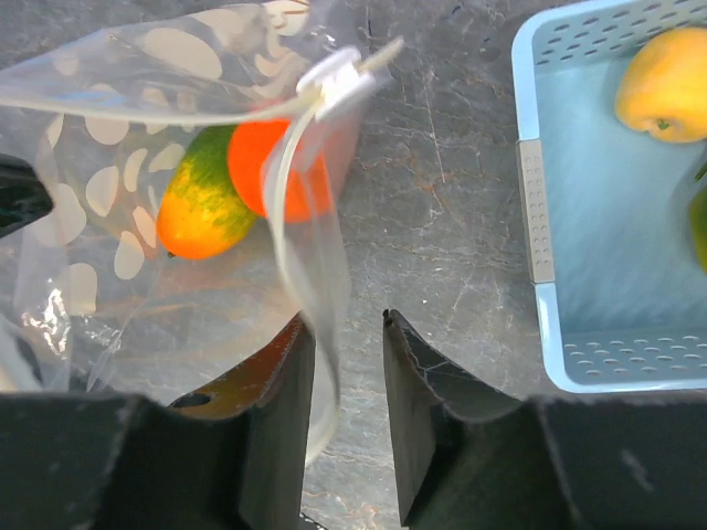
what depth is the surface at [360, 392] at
It's 35.4 cm away.
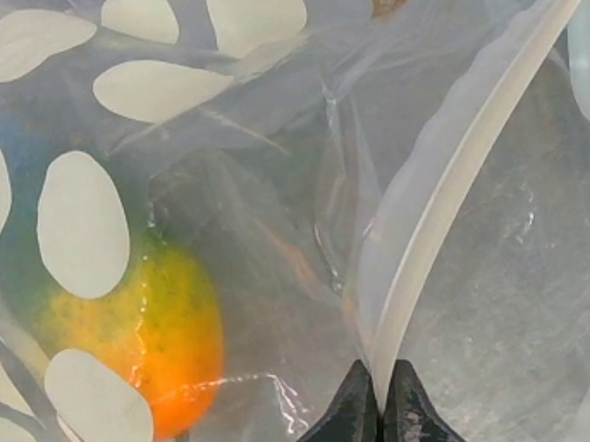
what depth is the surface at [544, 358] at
It's 32.6 cm away.
